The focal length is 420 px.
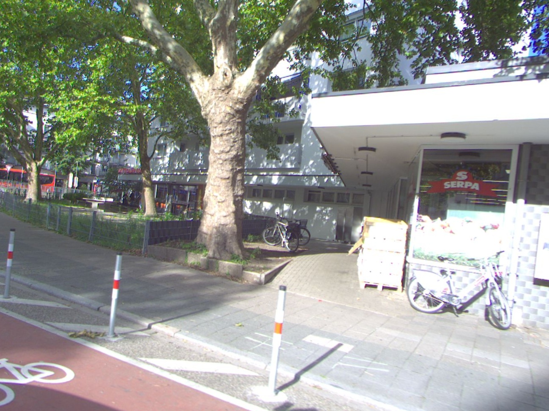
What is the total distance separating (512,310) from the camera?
710 cm

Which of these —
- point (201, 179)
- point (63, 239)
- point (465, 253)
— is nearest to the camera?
point (465, 253)

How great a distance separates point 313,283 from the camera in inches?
346

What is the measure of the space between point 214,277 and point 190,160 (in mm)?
26008

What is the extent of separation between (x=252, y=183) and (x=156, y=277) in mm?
17760

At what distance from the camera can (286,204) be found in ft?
83.6

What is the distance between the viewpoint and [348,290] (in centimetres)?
853

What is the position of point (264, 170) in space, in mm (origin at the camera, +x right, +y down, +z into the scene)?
(-712, -2201, 27273)

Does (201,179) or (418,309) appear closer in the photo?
(418,309)

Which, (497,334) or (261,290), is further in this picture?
(261,290)

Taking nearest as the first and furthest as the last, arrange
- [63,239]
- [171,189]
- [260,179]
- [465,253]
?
1. [465,253]
2. [63,239]
3. [260,179]
4. [171,189]

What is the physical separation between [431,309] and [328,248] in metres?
8.93

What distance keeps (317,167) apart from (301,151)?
1546 millimetres

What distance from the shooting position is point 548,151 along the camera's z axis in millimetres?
7517

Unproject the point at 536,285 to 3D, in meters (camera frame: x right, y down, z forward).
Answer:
(4.31, 1.29, 7.48)

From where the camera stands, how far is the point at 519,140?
7.40 m

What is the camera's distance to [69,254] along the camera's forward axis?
9.11 meters

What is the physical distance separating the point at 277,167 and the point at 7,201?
585 inches

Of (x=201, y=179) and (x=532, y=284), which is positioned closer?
(x=532, y=284)

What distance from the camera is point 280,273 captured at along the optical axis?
30.8ft

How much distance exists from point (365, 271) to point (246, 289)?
264 cm

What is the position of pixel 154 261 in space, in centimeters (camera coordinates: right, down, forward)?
(-266, 120, 894)

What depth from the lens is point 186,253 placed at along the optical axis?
909 cm
